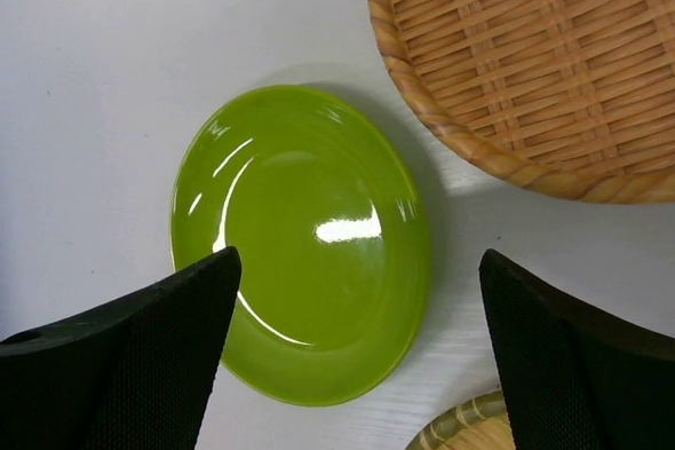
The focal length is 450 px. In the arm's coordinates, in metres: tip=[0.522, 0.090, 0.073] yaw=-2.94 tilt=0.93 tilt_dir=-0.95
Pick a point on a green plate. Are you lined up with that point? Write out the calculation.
Green plate: pixel (291, 180)
Going straight down, the gripper lands at: (411, 242)
Offset right in the image ≈ -0.065 m
Offset up in the image ≈ 0.025 m
Image right, in the arm's axes = (cos(yaw), sin(yaw)) = (cos(-2.94), sin(-2.94)) = (-0.980, -0.200)
Image up, in the arm's axes = (-sin(yaw), cos(yaw)) = (0.200, -0.980)
Move = offset right * image right + offset up * image up = -0.065 * (-0.980, -0.200) + 0.025 * (0.200, -0.980) = (0.069, -0.011) m
Target = tip + move = (0.522, 0.090) + (0.069, -0.011) = (0.591, 0.079) m
Distance to move = sqrt(0.069^2 + (-0.011)^2) = 0.070 m
Lined up (within 0.02 m)? 0.070 >= 0.02, so no
